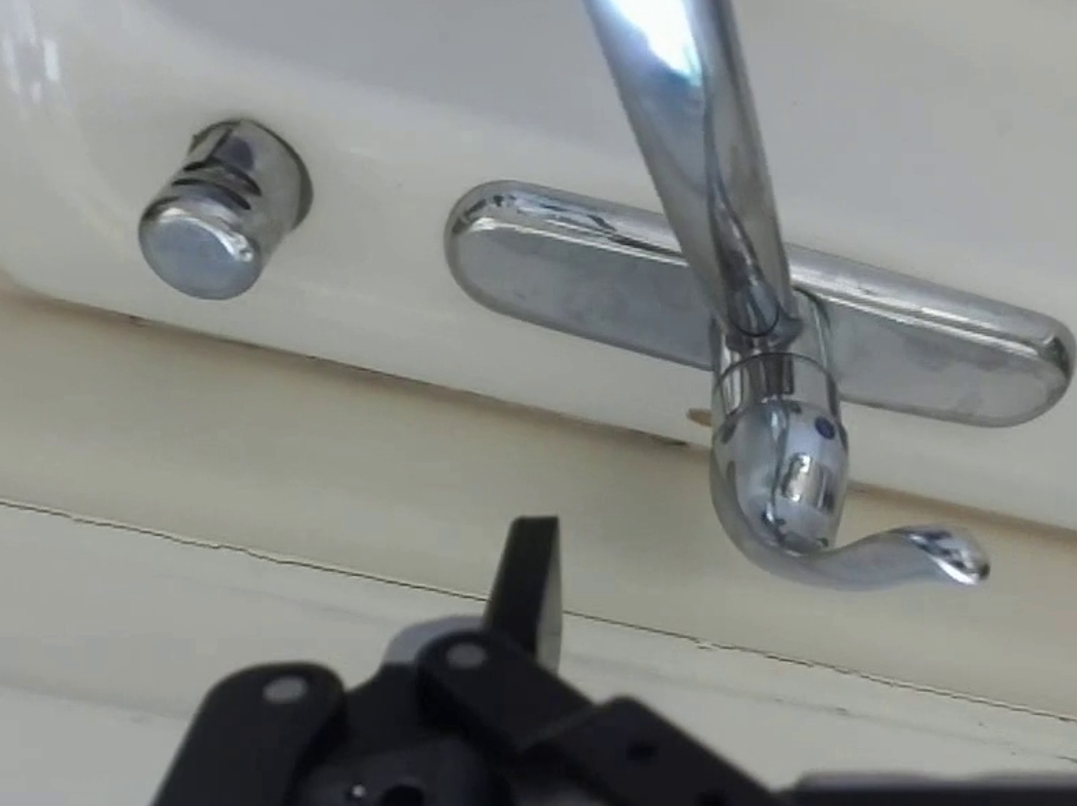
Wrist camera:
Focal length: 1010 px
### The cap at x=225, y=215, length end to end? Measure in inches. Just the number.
2.7

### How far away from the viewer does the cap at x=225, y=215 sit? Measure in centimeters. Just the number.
34.0

